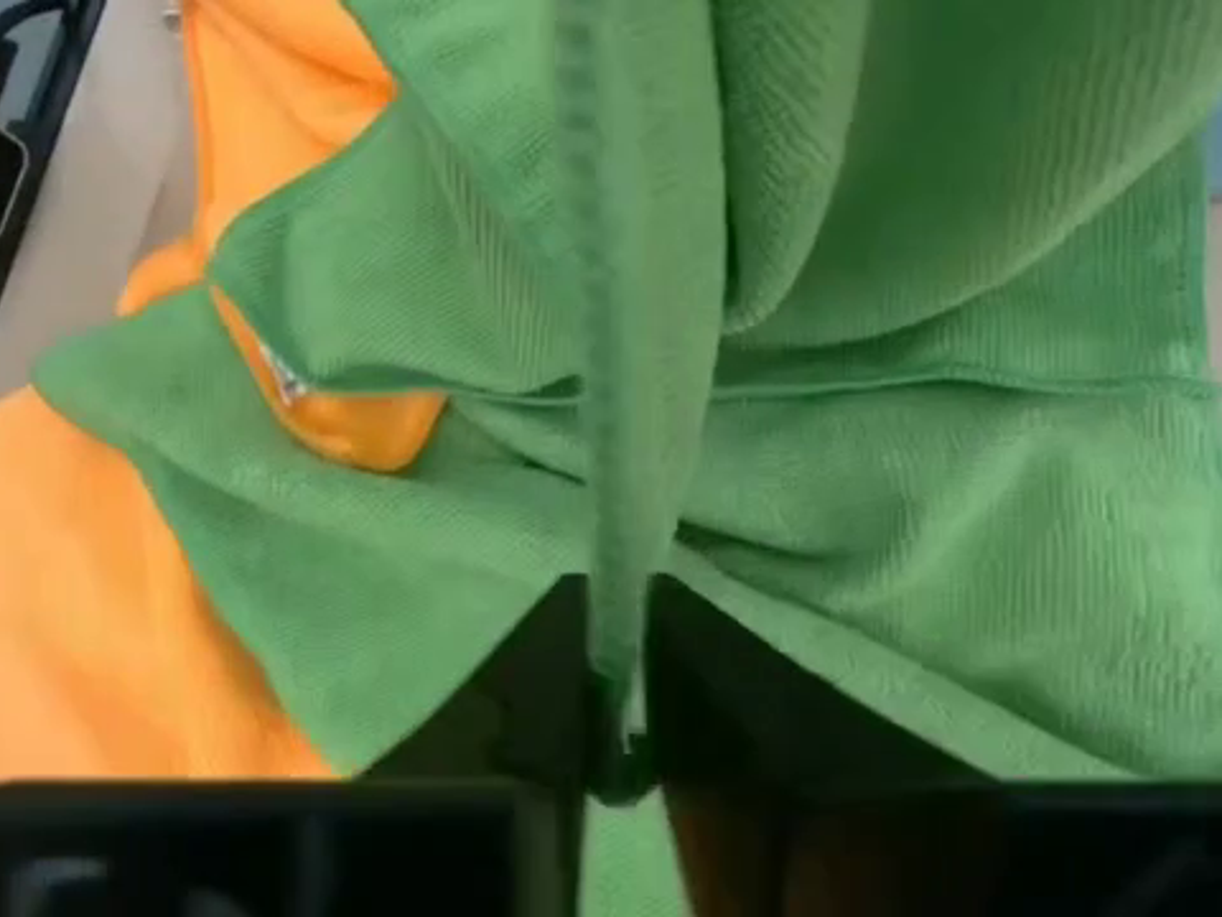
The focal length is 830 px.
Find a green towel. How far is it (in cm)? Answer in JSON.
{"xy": [767, 243], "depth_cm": 12.7}
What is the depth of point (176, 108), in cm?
32.9
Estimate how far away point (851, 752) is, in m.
0.062
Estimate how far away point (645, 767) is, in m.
0.095
